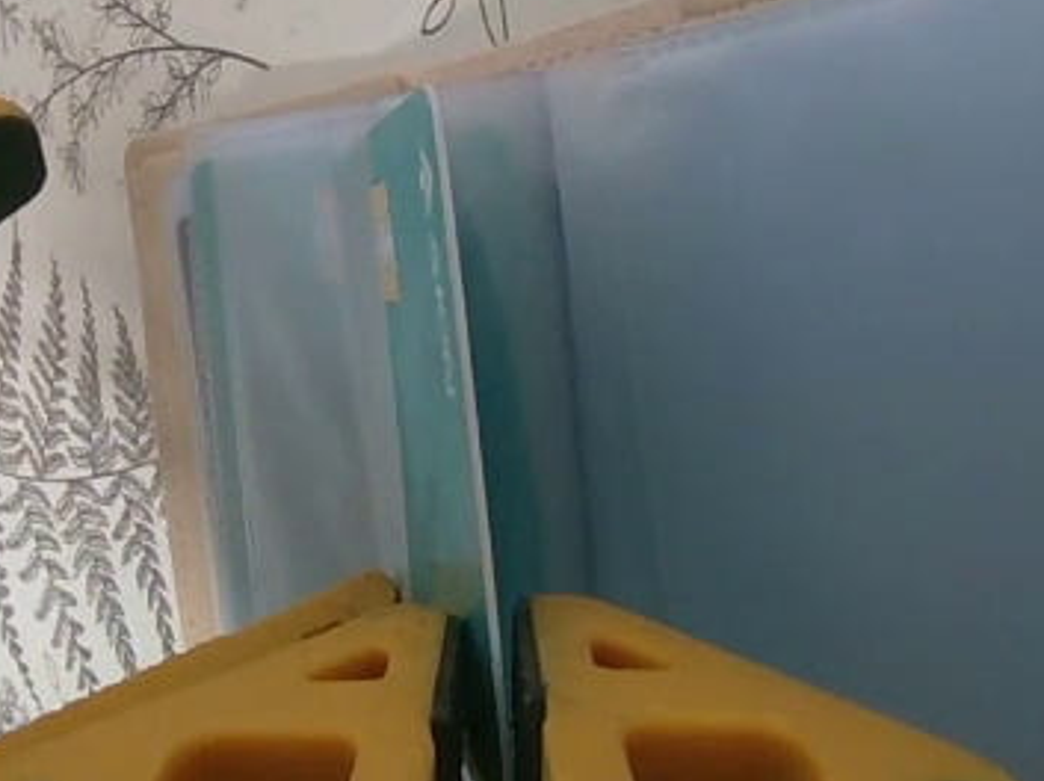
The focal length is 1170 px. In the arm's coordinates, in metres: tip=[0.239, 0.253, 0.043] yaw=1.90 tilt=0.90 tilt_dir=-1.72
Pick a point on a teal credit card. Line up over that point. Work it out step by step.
Teal credit card: at (427, 371)
Where the gripper would land: (665, 586)
Error right in the picture ≈ -0.006 m
Error up in the picture ≈ 0.022 m
Picture right, in the arm's axes = (cos(yaw), sin(yaw)) = (cos(1.90), sin(1.90)) = (-0.323, 0.946)
Picture up, in the arm's axes = (-sin(yaw), cos(yaw)) = (-0.946, -0.323)
Move = error right × picture right + error up × picture up = -0.006 × (-0.323, 0.946) + 0.022 × (-0.946, -0.323) = (-0.019, -0.013) m
New position = tip + move = (0.239, 0.253) + (-0.019, -0.013) = (0.220, 0.240) m
Distance to move = √((-0.019)² + (-0.013)²) = 0.023 m
Lined up before the move (within 0.02 m)? 0.023 ≥ 0.02, so no
